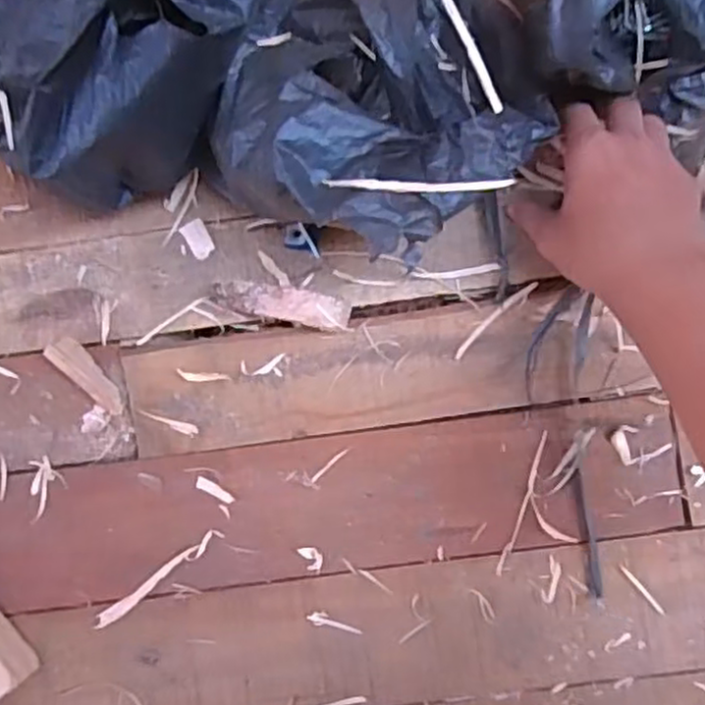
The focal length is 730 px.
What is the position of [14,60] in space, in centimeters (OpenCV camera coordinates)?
(-19.4, -16.7, 41.7)

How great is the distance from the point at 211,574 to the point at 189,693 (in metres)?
0.076

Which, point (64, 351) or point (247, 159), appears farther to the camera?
point (64, 351)

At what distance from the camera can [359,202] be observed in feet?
1.222

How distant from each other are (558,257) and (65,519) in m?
0.346

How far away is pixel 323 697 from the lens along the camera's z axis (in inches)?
18.03

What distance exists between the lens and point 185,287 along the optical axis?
47.8 cm

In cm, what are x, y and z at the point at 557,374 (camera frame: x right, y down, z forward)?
(12.9, 1.4, 45.9)

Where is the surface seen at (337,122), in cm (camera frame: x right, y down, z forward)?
(-0.7, -11.3, 35.8)

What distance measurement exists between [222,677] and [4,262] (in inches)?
12.00

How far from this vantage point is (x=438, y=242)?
468 mm

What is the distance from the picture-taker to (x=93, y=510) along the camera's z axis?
471 mm

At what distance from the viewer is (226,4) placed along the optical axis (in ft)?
1.170

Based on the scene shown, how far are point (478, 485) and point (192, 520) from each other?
0.605ft

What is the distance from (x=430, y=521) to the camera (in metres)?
0.467

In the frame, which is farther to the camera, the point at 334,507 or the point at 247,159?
the point at 334,507

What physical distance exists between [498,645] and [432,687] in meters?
0.049

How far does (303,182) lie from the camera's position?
35.7cm

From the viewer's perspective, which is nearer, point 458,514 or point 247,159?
point 247,159

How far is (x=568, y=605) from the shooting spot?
0.457 metres

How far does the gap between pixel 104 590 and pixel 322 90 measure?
1.098ft
